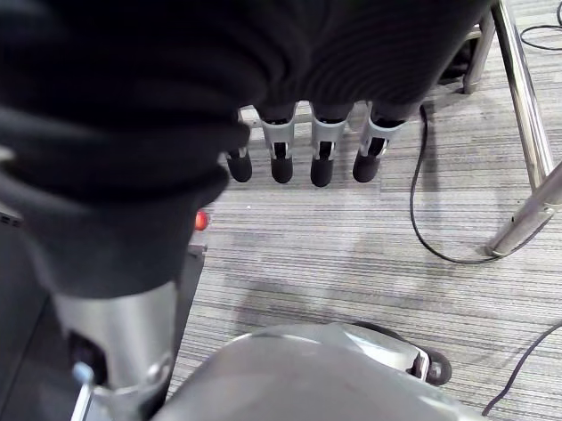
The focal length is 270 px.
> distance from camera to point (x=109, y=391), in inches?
Point (x=109, y=391) sits about 2.5 in away.
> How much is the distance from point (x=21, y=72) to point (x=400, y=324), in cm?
Straight line: 59.2 cm.
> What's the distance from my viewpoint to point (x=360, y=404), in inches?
It's roughly 3.2 in from the lens.
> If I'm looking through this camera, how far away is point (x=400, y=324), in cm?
It's roughly 51.1 cm from the lens.
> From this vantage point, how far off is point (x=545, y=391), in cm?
41.5 cm from the camera.
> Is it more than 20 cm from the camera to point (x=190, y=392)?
No.
